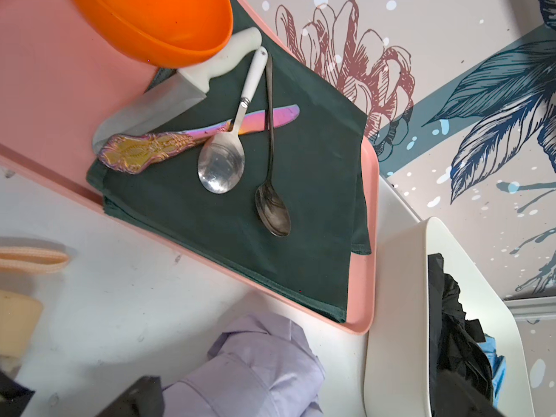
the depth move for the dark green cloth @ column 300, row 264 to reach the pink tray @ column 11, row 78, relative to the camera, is closer
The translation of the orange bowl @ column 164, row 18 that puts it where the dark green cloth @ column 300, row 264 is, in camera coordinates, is 4.0 in right, 7.1 in down and 2.4 in forward.
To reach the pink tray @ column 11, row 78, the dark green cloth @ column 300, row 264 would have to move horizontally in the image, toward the left.
